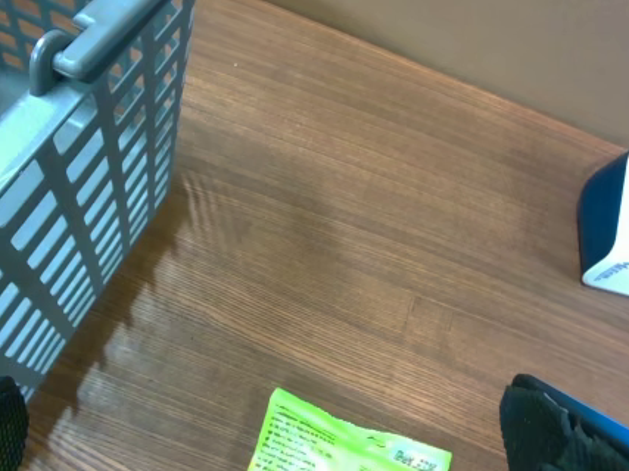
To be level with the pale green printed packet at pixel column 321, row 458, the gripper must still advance 7 inches.
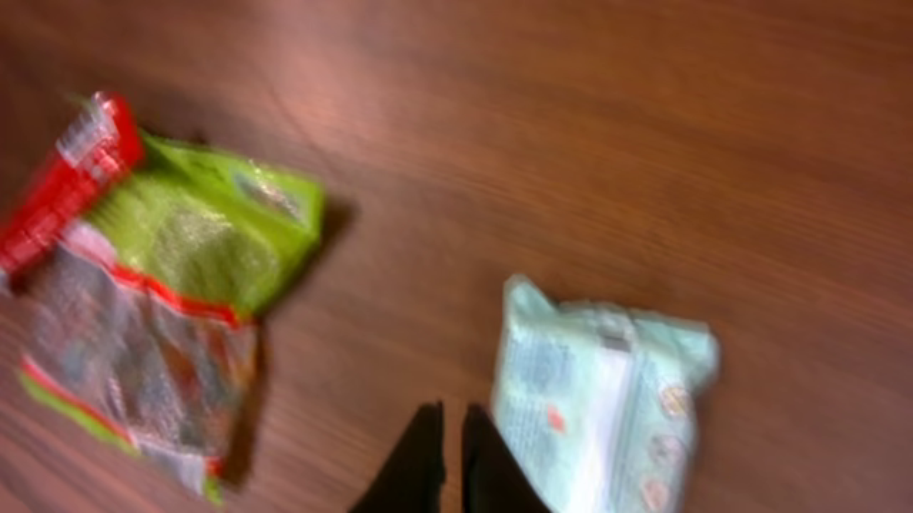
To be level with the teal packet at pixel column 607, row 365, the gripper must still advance 3 inches.
